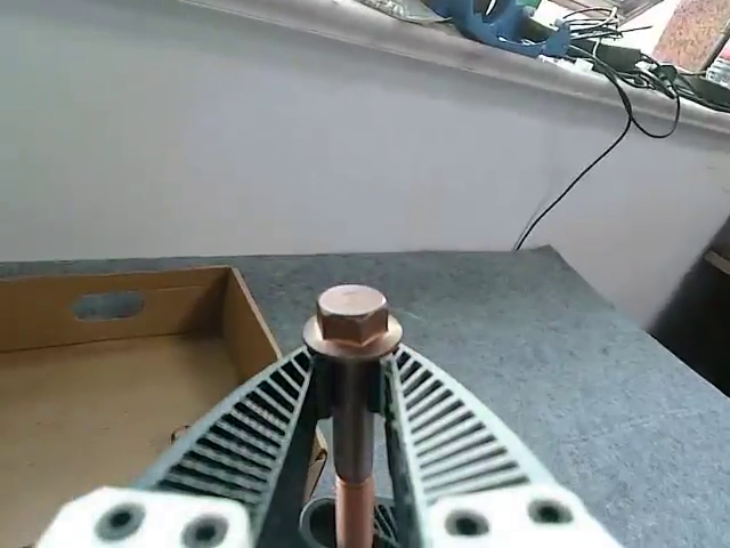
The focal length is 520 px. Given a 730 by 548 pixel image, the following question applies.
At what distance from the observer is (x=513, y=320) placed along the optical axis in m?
0.588

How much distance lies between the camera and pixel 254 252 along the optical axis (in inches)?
22.99

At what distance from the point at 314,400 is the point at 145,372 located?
1.070ft

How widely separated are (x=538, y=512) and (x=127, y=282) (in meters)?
0.376

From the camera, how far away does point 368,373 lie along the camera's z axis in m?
0.110

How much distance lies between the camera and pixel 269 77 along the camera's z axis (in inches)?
18.34

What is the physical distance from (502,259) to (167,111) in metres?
0.460

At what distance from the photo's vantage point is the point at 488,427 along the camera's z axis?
0.294 feet

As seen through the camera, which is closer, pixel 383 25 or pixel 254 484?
pixel 254 484

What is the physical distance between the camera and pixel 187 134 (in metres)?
0.464

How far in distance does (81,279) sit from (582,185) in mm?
663

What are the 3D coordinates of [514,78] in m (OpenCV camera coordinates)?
(0.176, -0.212, 0.578)

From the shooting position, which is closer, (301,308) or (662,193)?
(301,308)

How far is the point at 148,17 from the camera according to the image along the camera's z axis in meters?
0.391

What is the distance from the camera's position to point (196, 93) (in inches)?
17.50

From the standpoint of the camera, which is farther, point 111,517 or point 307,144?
point 307,144

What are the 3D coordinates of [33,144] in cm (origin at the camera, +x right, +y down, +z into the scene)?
(-25.6, -9.8, 41.1)

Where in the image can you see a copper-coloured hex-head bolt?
[351,325]
